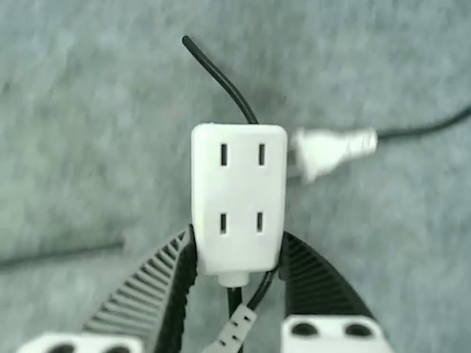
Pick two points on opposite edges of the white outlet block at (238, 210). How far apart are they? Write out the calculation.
Physical size: about 5.5 cm
Endpoints: (238, 124), (238, 286)
Size in pixels = 286 - 124 = 162 px
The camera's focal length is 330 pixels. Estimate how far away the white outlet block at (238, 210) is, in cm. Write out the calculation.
Depth = focal length * physical size / size in pixels = 330 * 5.5 / 162 = 11.2 cm
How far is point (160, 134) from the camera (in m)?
0.159
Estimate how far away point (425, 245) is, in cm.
18.0
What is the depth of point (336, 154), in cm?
16.0
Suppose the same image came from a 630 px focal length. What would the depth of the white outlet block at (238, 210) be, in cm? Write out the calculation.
Depth = focal length * physical size / size in pixels = 630 * 5.5 / 162 = 21.4 cm
